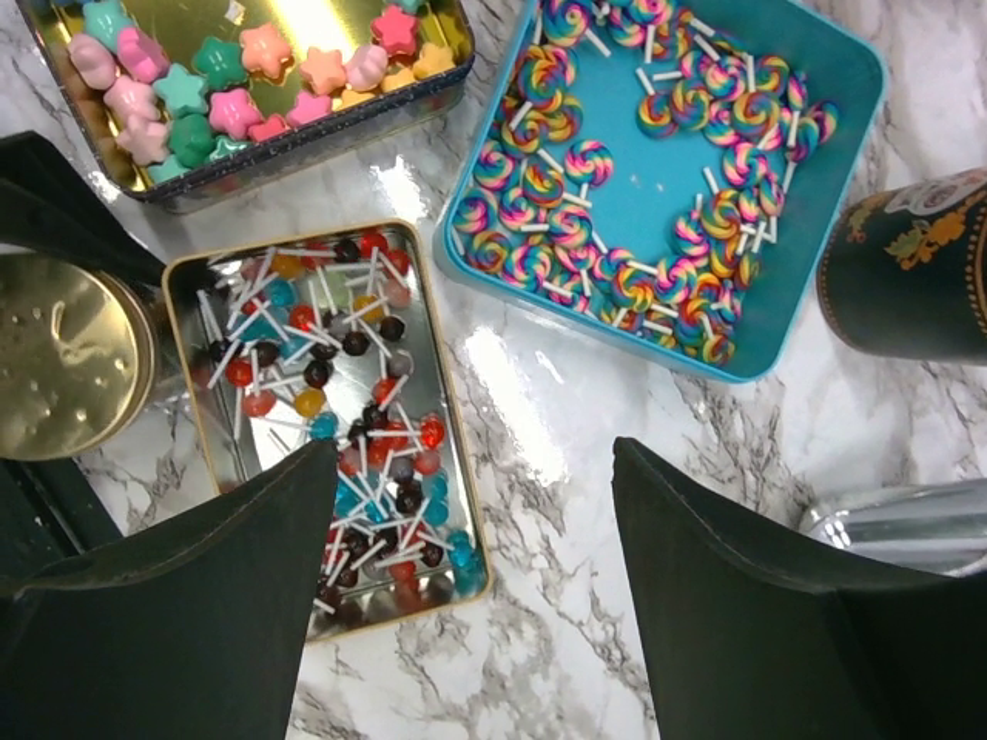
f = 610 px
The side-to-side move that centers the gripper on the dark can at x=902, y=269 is 21.5 centimetres right.
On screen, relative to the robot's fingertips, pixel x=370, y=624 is lower.
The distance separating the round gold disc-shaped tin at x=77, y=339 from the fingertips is 17.8 centimetres.
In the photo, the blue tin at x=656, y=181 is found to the right of the gripper.
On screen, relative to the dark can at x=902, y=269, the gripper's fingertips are lower.
